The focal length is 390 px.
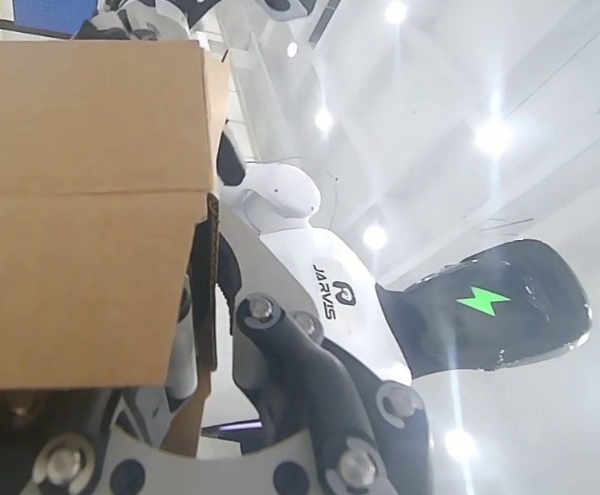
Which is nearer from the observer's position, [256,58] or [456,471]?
[456,471]

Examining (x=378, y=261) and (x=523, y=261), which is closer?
(x=523, y=261)

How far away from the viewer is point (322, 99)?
579.2 centimetres

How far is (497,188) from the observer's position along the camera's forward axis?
4.673 m

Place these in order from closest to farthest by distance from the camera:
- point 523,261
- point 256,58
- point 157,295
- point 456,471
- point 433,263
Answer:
point 157,295 → point 523,261 → point 456,471 → point 433,263 → point 256,58

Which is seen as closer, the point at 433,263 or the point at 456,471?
the point at 456,471

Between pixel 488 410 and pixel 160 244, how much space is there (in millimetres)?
4782

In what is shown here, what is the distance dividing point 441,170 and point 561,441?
114.18 inches

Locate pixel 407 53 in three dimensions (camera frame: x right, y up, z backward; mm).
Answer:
(1357, 2422, -4929)

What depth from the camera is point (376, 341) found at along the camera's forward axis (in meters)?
0.515

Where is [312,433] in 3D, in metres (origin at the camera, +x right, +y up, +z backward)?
(0.002, -0.031, -0.068)

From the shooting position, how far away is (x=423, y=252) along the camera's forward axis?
5.059 meters

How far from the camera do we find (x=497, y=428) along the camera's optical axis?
414.8 cm

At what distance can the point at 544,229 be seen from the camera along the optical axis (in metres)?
4.350

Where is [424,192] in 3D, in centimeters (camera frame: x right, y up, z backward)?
(153.1, 68.9, -515.9)

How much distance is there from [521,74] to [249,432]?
4971 mm

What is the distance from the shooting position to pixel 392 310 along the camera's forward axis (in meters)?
0.602

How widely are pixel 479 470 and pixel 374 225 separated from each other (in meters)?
2.833

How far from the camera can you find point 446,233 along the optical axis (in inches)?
195.43

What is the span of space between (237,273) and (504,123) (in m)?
5.150

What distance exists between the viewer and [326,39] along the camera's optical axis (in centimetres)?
567.9

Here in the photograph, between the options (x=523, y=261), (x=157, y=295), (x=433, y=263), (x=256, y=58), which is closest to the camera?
(x=157, y=295)

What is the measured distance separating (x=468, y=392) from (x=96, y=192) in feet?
15.749
